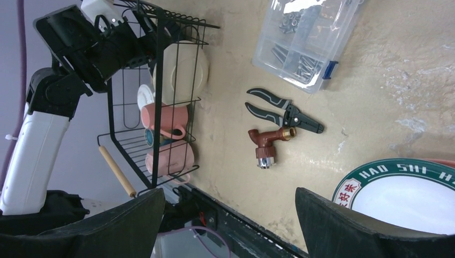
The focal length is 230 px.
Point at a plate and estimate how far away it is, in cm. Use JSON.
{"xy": [190, 51], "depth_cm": 49.9}
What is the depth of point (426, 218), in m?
0.281
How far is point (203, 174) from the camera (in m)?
0.685
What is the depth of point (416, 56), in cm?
28.3
